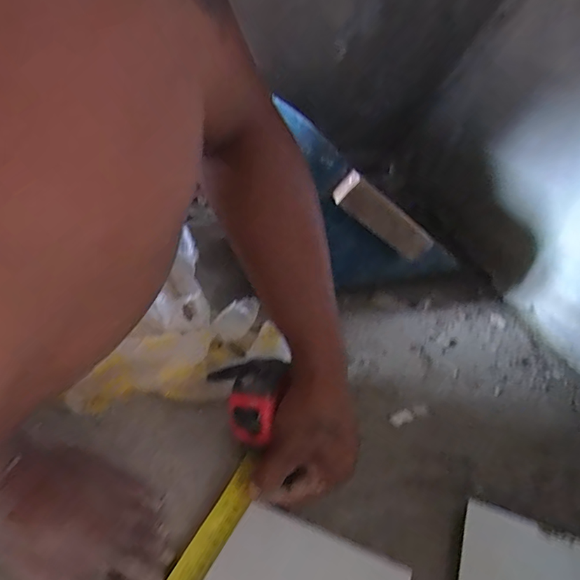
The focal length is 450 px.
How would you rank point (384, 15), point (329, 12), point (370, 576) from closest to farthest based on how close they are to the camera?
point (370, 576) < point (329, 12) < point (384, 15)

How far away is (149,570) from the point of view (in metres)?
0.313

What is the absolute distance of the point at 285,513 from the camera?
0.356m

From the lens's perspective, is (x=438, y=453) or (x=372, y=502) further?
(x=438, y=453)

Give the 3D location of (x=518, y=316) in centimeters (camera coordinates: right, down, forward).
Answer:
(31.8, 3.7, 62.1)

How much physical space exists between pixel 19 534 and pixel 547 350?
0.588m

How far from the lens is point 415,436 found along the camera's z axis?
0.446 meters

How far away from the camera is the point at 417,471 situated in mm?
409

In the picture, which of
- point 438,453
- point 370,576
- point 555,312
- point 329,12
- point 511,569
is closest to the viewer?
point 370,576

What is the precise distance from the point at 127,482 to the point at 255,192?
25.3 centimetres

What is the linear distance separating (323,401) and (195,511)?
14.0cm

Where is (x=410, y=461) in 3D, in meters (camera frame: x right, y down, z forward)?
(0.113, 0.161, 0.416)

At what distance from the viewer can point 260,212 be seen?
12.06 inches

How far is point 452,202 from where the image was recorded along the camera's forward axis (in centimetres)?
86.9

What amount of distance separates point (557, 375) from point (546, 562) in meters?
0.256

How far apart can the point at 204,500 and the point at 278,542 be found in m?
0.071

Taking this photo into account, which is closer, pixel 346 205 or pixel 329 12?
pixel 346 205

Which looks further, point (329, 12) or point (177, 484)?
point (329, 12)

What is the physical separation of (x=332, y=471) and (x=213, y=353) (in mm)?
219

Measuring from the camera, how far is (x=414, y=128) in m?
0.873

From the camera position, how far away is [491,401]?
1.632 ft

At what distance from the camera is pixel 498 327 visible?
0.607 m

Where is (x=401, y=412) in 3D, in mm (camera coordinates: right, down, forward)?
(118, 129, 472)
